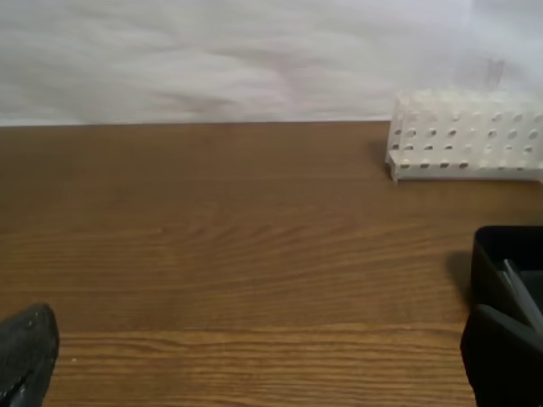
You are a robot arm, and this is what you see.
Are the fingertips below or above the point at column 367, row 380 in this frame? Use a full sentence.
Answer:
The fingertips appear above the point at column 367, row 380 in the frame.
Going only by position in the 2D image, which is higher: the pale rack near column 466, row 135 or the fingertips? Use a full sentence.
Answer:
The pale rack near column 466, row 135 is higher in the 2D image.
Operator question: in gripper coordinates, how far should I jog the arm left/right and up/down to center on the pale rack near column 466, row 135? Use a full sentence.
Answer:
It's 217 millimetres to the right and 84 millimetres down in the gripper's frame.
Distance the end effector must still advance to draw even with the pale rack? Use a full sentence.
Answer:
Ignoring sideways offset, the pale rack is ahead of the fingertips along the gripper's pointing direction by 359 millimetres.
